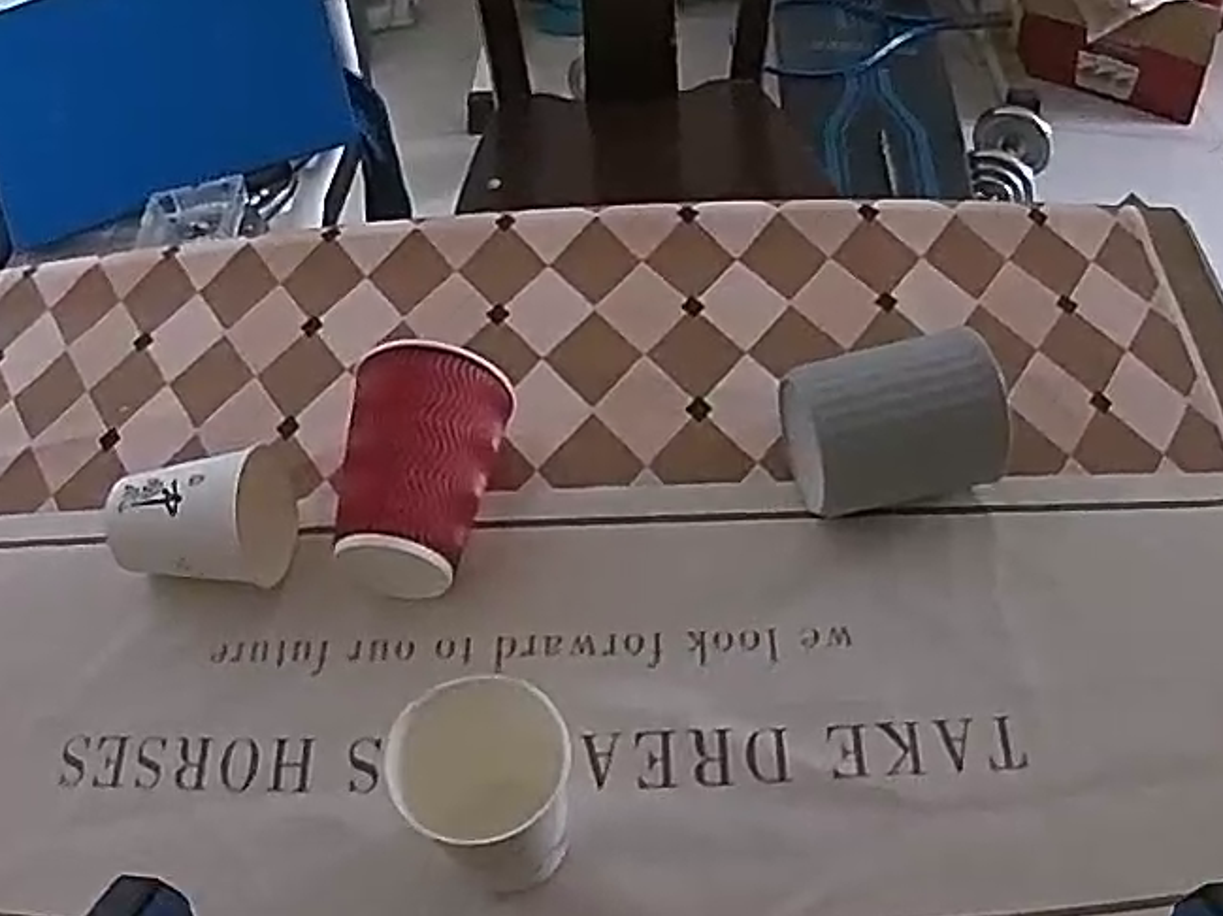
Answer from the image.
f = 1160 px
In the horizontal range covered by the grey cup at (911, 421) and the red cup at (428, 411), is the red cup at (428, 411) at the left or right end?
left
Would shoving the grey cup at (911, 421) rightward bring it closer to the middle of the picture?
no
